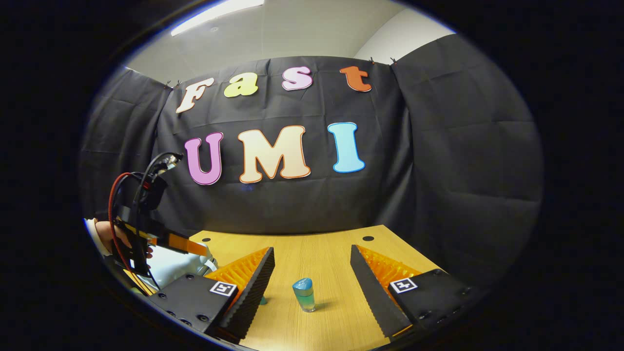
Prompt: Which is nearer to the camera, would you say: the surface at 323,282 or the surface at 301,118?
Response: surface at 323,282

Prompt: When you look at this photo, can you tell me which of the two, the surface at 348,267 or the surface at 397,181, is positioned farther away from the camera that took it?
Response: surface at 397,181

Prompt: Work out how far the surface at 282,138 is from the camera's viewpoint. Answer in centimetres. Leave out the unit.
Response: 81.8

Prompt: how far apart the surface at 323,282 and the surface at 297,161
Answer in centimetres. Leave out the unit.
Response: 64.8

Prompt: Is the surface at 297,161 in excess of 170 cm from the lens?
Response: No

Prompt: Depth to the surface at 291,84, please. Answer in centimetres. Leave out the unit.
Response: 85.0

